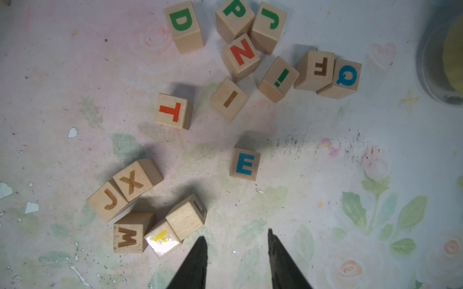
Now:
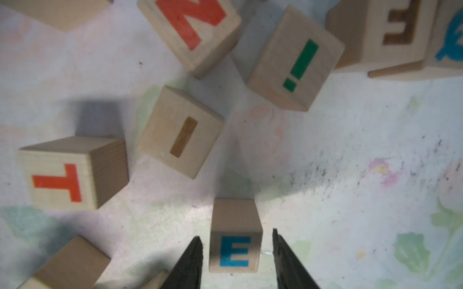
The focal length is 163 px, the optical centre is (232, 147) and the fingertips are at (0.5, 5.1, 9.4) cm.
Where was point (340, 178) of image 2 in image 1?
[305, 146]
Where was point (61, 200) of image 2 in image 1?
[168, 119]
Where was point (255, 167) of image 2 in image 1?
[258, 132]
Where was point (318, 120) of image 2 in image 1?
[292, 112]
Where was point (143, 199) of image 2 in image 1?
[193, 141]
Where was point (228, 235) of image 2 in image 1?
[243, 152]
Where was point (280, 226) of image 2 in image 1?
[269, 173]
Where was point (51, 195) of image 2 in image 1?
[165, 116]
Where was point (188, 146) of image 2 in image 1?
[231, 103]
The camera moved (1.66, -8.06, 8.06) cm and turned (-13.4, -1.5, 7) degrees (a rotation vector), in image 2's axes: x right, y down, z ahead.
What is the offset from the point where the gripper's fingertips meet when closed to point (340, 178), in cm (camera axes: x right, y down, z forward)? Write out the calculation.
Match in image 1: (305, 146)
Lens distortion: small
Corrected for the turn = (305, 146) rotated by (13.4, 1.5, -7) degrees = (310, 97)
Disparity in y = 97 - 178 = -81 px
Pixels from centre = 97 - 147 = -50 px
Depth = (focal length × move down - pixels from centre × move ahead) / disparity = (163 × (-8.06) - (-50) × 8.06) / (-81) = (-1313.78 - (-403)) / (-81) = -910.78 / (-81) = 11.2 cm
Right of the camera ≈ 7.5 cm
Down from the camera ≈ 2.0 cm
From the fingertips = (right, down, depth) - fingertips = (7.5, 2.0, 11.2) - (0.5, 5.1, 9.4) = (7.0, -3.1, 1.8) cm
Between the fingers? no
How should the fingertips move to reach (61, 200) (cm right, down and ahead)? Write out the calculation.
Match in image 1: (168, 119)
Lens distortion: small
Corrected for the turn = (168, 119) rotated by (13.4, 1.5, -7) degrees = (163, 86)
Disparity in y = 86 - 200 = -114 px
Pixels from centre = 86 - 147 = -61 px
Depth = (focal length × move down - pixels from centre × move ahead) / disparity = (163 × (-8.06) - (-61) × 8.06) / (-114) = (-1313.78 - (-491.66)) / (-114) = -822.12 / (-114) = 7.2 cm
Right of the camera ≈ -7.6 cm
Down from the camera ≈ 2.2 cm
From the fingertips = (right, down, depth) - fingertips = (-7.6, 2.2, 7.2) - (0.5, 5.1, 9.4) = (-8.1, -2.9, -2.2) cm
Between the fingers? no
